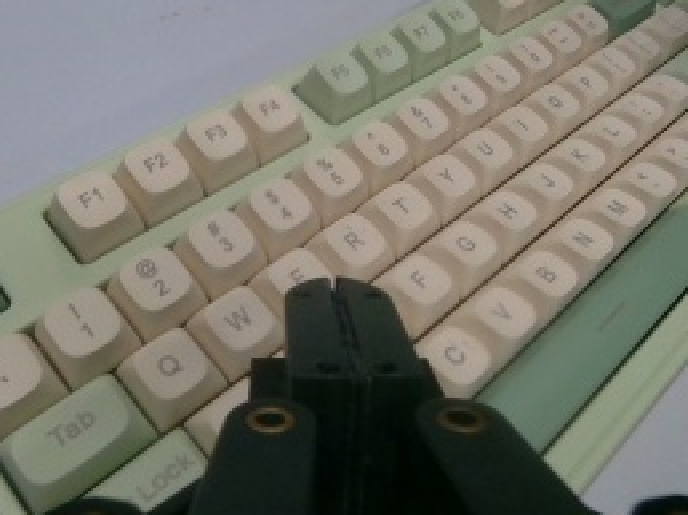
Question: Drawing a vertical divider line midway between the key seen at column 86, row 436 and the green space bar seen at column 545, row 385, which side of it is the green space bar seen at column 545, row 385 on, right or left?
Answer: Right.

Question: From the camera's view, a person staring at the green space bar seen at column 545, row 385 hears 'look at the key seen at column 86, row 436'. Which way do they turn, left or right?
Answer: Left.

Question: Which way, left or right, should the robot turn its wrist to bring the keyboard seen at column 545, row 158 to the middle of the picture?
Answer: Right.

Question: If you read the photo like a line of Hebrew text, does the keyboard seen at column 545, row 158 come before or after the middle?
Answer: Before.

